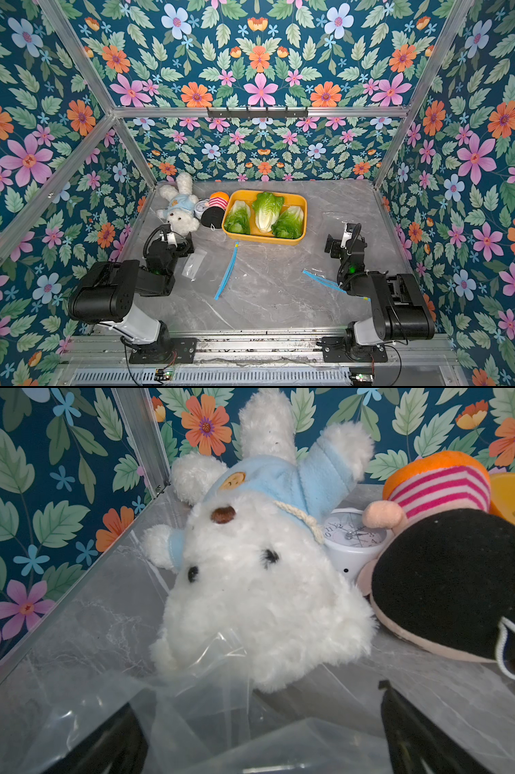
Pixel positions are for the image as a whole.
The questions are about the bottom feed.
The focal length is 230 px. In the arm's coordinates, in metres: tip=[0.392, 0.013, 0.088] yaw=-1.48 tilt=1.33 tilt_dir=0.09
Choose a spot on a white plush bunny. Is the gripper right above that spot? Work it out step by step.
White plush bunny: at (257, 576)
Where the gripper would land: (274, 753)
Error right in the image ≈ -0.008 m
Error up in the image ≈ 0.055 m
Image right, in the arm's axes = (cos(yaw), sin(yaw)) = (cos(-1.48), sin(-1.48)) = (0.091, -0.996)
Image up, in the arm's axes = (-sin(yaw), cos(yaw)) = (0.996, 0.091)
Move = error right × image right + error up × image up = -0.008 × (0.091, -0.996) + 0.055 × (0.996, 0.091) = (0.054, 0.013) m
Target = tip + move = (0.392, 0.013) + (0.054, 0.013) = (0.446, 0.026) m
Distance to move = √(0.054² + 0.013²) = 0.056 m
Lined up (within 0.02 m)? 0.056 ≥ 0.02, so no
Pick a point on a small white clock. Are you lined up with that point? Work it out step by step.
Small white clock: at (352, 537)
Where the gripper would land: (274, 753)
Error right in the image ≈ 0.079 m
Error up in the image ≈ 0.153 m
Image right, in the arm's axes = (cos(yaw), sin(yaw)) = (cos(-1.48), sin(-1.48)) = (0.091, -0.996)
Image up, in the arm's axes = (-sin(yaw), cos(yaw)) = (0.996, 0.091)
Move = error right × image right + error up × image up = 0.079 × (0.091, -0.996) + 0.153 × (0.996, 0.091) = (0.160, -0.065) m
Target = tip + move = (0.392, 0.013) + (0.160, -0.065) = (0.552, -0.052) m
Distance to move = √(0.160² + (-0.065)²) = 0.173 m
Lined up (within 0.02 m)? 0.173 ≥ 0.02, so no
